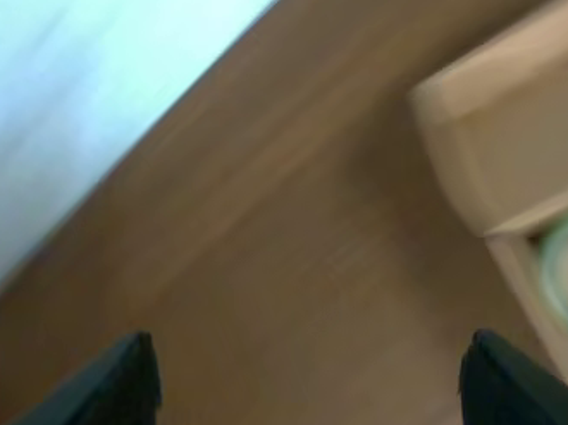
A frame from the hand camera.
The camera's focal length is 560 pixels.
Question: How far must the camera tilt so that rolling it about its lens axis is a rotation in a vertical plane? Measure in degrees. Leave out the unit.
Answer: 60

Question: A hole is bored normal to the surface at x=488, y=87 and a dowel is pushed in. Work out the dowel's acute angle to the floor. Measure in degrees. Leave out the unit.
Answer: 42

